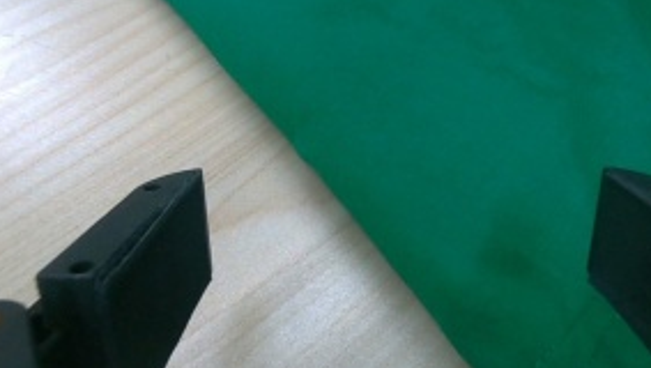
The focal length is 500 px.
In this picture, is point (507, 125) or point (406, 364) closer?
point (406, 364)

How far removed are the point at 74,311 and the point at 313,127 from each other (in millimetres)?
91

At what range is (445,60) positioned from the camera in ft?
0.52

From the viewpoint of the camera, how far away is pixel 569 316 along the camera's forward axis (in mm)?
100

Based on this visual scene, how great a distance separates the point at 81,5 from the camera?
0.19m

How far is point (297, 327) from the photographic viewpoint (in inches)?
4.88

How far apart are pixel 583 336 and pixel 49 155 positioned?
14.9 cm

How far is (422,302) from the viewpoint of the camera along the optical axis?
125 mm

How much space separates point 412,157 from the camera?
5.33 inches

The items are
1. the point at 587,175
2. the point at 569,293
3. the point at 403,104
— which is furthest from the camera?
the point at 403,104

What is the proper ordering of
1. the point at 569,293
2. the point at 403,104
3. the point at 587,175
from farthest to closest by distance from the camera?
the point at 403,104 > the point at 587,175 > the point at 569,293

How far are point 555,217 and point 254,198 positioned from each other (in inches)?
3.14

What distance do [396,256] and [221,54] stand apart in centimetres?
8.8

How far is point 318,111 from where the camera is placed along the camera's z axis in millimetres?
149

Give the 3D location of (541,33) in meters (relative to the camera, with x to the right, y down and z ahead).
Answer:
(0.074, -0.051, 0.162)

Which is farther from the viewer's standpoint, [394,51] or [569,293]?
[394,51]

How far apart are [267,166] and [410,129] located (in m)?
0.04

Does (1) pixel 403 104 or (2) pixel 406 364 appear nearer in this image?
(2) pixel 406 364

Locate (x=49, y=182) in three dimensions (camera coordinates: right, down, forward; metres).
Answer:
(-0.078, -0.001, 0.148)

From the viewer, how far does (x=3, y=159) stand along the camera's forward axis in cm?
15.2

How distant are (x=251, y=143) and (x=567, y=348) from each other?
0.10 metres

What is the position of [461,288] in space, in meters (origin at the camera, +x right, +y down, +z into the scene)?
(0.031, 0.024, 0.114)

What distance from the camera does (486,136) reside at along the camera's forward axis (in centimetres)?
13.9
